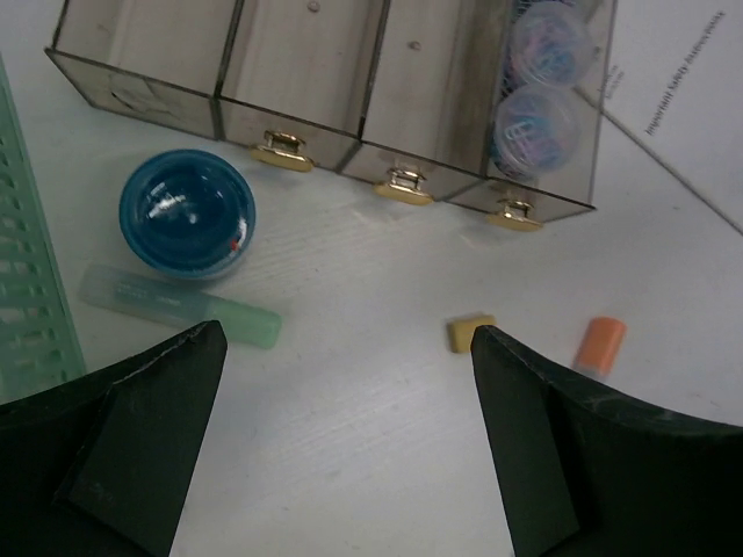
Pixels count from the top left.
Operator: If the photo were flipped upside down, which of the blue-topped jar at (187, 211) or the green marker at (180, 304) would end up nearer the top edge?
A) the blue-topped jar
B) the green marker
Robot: B
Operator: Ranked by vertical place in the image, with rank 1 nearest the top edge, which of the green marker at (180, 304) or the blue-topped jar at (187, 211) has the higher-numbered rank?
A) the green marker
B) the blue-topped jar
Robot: A
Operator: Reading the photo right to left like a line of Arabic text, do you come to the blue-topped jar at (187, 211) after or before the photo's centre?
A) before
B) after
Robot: B
